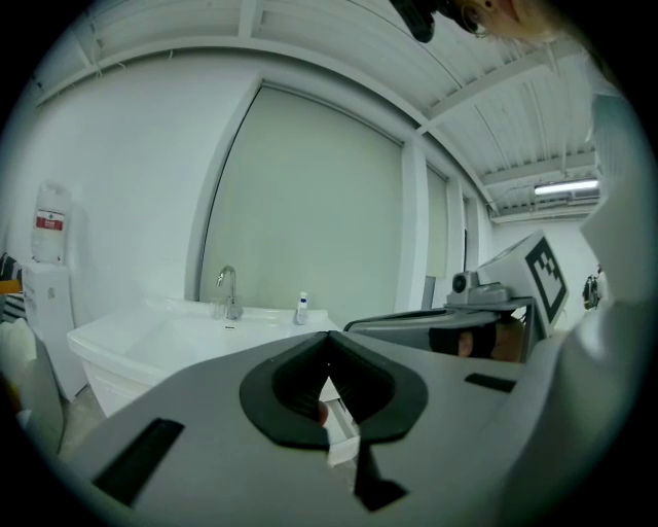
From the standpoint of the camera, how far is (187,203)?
574mm

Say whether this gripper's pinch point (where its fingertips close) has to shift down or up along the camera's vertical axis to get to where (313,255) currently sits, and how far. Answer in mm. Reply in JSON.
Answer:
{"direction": "up", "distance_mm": 86}

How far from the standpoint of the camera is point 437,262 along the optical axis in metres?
1.634

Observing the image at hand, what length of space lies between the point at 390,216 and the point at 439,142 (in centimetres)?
137.3

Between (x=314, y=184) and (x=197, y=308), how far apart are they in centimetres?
99.0

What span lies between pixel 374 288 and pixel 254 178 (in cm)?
117.1

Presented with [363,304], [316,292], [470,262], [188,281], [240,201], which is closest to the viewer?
[188,281]

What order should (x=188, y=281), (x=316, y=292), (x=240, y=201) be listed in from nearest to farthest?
(x=188, y=281) < (x=240, y=201) < (x=316, y=292)

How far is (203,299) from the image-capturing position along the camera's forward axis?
72.9cm

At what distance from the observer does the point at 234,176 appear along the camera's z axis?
0.783m

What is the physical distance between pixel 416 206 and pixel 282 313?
137.0 centimetres

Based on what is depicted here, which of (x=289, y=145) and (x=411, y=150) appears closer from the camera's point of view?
(x=289, y=145)

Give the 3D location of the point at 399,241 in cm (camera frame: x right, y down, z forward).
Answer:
(65.6, -17.8, 133.0)

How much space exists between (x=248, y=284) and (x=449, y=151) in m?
2.530

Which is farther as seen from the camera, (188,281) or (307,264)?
(307,264)

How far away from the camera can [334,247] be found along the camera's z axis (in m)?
1.057

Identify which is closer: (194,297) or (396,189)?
(194,297)

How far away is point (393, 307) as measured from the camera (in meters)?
1.319

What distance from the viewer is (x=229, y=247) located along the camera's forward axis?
0.791 meters

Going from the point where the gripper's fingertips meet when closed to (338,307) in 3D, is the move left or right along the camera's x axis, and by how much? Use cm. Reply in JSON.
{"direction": "right", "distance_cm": 7.3}

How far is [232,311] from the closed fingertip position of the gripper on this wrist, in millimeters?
678

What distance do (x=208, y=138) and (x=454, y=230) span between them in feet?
8.498

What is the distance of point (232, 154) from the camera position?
76.6cm

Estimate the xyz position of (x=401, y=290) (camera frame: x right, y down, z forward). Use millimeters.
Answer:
(659, 268, 1288)

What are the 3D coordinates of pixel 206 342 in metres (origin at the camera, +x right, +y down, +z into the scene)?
(-0.509, 0.342, 0.506)

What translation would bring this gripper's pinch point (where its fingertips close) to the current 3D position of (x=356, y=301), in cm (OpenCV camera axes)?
(21.0, 25.3, 103.0)

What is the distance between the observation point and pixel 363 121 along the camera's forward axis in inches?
45.24
